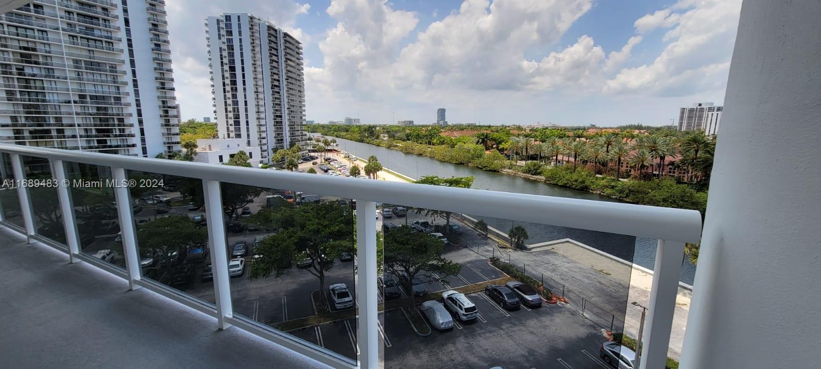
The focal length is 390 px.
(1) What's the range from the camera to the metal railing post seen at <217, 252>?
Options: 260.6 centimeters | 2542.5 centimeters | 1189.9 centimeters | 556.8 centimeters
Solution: 260.6 centimeters
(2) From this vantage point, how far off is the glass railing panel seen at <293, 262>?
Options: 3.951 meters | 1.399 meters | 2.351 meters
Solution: 2.351 meters
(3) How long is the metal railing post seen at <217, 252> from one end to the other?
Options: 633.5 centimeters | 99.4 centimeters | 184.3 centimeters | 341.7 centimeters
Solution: 99.4 centimeters
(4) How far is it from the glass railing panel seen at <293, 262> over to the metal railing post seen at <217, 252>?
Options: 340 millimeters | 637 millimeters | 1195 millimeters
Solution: 637 millimeters
